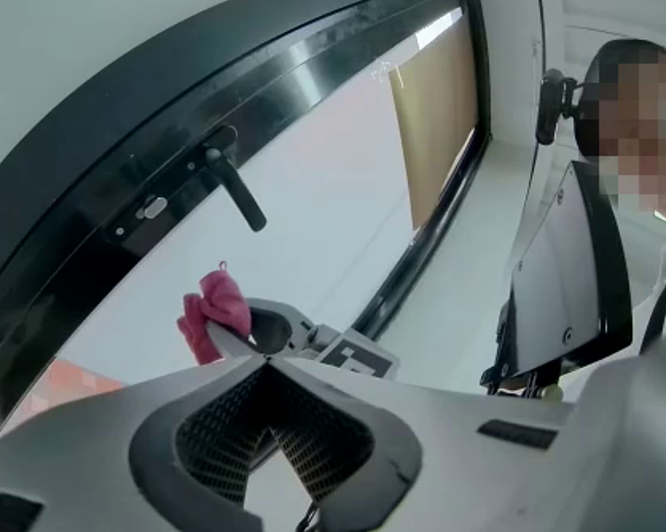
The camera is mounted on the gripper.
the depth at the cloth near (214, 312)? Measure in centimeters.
Its depth is about 23.5 cm.
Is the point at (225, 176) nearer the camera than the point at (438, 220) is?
yes
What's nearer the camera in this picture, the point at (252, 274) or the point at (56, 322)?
The point at (56, 322) is the nearer one.
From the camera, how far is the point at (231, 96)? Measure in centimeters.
Looks like 17.2 cm.
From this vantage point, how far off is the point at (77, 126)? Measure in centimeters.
Close to 8.8 cm.
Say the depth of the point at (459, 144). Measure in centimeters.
The point at (459, 144) sits about 73.5 cm away.
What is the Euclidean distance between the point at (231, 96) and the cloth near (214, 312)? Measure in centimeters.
It comes to 22.1 cm.
